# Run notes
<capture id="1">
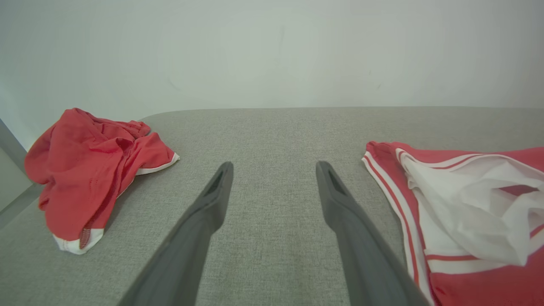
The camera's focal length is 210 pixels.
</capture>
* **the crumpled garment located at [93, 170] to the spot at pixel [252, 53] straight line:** 45.2cm.
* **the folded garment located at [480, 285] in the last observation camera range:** 13.7cm.
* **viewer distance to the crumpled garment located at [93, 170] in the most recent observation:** 21.7cm.
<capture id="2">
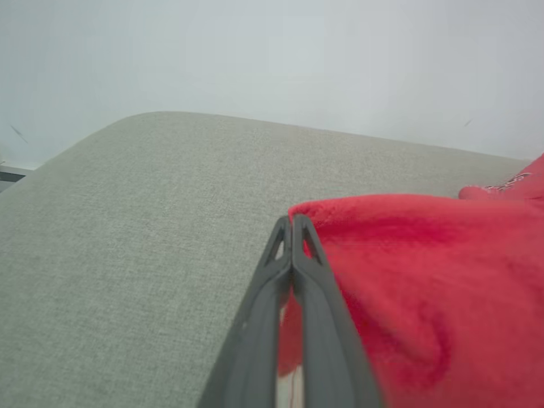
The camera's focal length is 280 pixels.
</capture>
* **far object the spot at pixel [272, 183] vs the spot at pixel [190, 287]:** The spot at pixel [272, 183].
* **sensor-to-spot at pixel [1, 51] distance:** 59.1cm.
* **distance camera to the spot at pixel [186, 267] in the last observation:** 19.0cm.
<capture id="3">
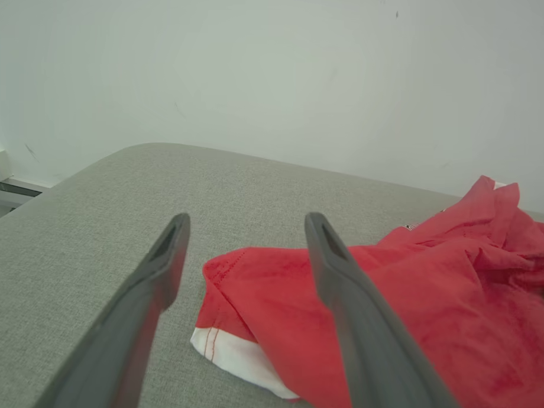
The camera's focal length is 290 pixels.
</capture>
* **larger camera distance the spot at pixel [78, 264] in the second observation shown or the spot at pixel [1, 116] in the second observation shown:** The spot at pixel [1, 116] in the second observation shown.
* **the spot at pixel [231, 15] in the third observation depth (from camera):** 54.4cm.
